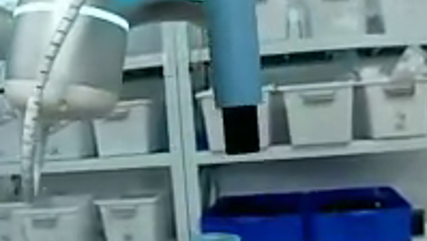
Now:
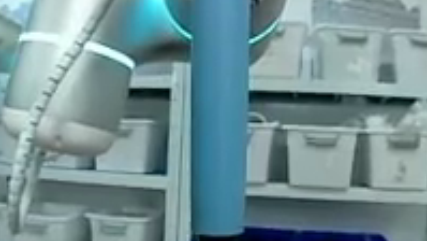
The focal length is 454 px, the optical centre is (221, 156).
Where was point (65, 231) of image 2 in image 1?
[76, 221]
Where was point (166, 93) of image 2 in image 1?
[158, 71]
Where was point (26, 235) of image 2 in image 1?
[38, 230]
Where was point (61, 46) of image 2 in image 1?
[57, 12]
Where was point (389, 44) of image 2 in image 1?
out of view
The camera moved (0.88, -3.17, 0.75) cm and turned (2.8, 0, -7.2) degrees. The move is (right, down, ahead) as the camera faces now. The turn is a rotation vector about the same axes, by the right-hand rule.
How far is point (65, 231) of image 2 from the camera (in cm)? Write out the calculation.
Same point in image 1: (76, 221)
Lens distortion: too large to triangulate
Estimated depth ≈ 186.5 cm
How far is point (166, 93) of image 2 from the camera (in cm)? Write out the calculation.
Same point in image 1: (158, 71)
Lens distortion: small
Without the rotation = (158, 71) rotated by (-2.8, 0, 7.2) degrees = (168, 87)
Shift in y = 87 - 93 = -6 px, too small to triangulate
Estimated depth ≈ 222.0 cm
